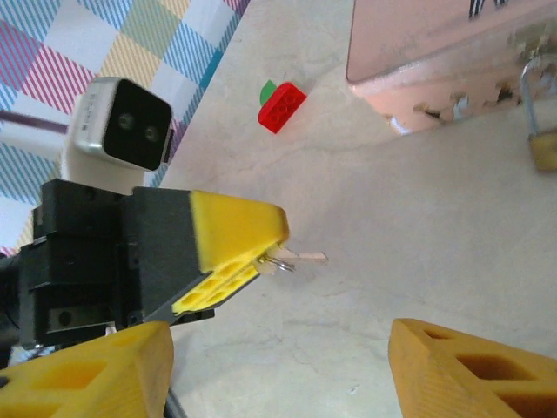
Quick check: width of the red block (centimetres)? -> 3.7
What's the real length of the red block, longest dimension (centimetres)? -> 6.4
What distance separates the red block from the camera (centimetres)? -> 43.7
